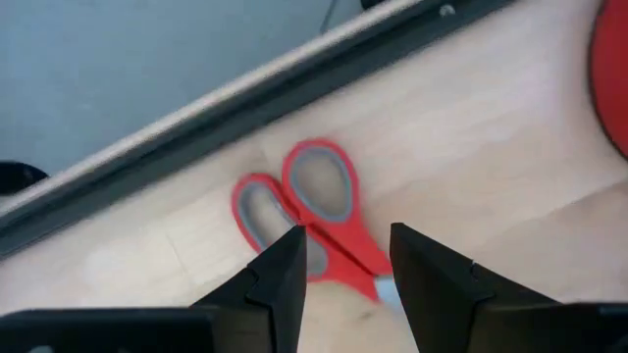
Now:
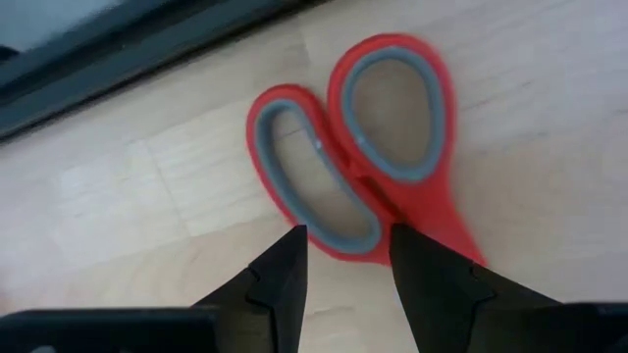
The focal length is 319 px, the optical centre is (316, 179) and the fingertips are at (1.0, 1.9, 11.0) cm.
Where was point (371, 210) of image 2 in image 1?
[319, 244]
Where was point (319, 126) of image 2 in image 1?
[278, 195]
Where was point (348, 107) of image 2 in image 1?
[295, 182]
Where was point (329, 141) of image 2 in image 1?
[286, 204]
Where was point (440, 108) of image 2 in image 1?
[347, 179]
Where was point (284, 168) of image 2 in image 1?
[258, 226]
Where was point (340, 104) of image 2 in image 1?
[290, 180]
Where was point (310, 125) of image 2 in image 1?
[273, 195]
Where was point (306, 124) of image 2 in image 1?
[270, 195]
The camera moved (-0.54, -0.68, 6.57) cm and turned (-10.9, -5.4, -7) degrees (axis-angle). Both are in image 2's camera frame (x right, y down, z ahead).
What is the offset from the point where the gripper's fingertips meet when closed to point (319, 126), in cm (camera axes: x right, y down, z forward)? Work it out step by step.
Match in image 1: (278, 195)
Lens distortion: small
Without the rotation = (278, 195) rotated by (10.9, 5.4, 7) degrees = (310, 131)
Parallax in x = 310 - 319 = -9 px, too small to triangulate
Depth by eye ~ 10.9 cm
Right of the camera = (x - centre x) * depth / focal length = (319 - 316) * 10.9 / 319 = 0.1 cm
Down from the camera = (y - centre y) * depth / focal length = (126 - 179) * 10.9 / 319 = -1.8 cm
Offset = (right, down, depth) - fingertips = (0.1, -1.8, 10.9) - (1.0, 1.9, 11.0) = (-0.9, -3.7, -0.1) cm
Between the fingers? no
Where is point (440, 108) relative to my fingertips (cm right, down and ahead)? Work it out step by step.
Match in image 1: (347, 179)
Lens distortion: small
Without the rotation = (347, 179) rotated by (10.9, 5.4, 7) degrees = (382, 123)
Parallax in x = 382 - 440 = -58 px
Pixels from centre = 382 - 316 = 66 px
Depth = (focal length * move right - pixels from centre * move ahead) / parallax = (319 * (-0.54) - 66 * 6.57) / (-58) = (-172.26 - 433.62) / (-58) = -605.88 / (-58) = 10.4 cm
Right of the camera = (x - centre x) * depth / focal length = (440 - 316) * 10.4 / 319 = 4.0 cm
Down from the camera = (y - centre y) * depth / focal length = (108 - 179) * 10.4 / 319 = -2.3 cm
Offset = (right, down, depth) - fingertips = (4.0, -2.3, 10.4) - (1.0, 1.9, 11.0) = (3.0, -4.2, -0.6) cm
Between the fingers? no
